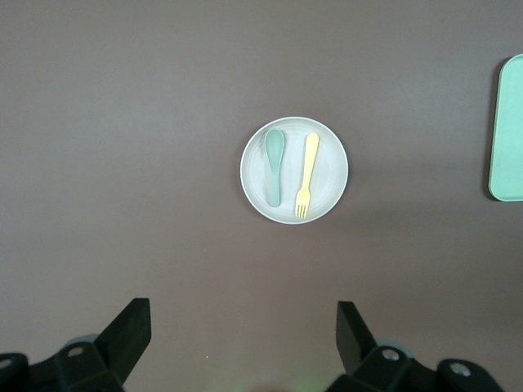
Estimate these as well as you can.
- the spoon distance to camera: 23.5 inches
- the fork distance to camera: 23.7 inches
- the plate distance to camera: 24.0 inches
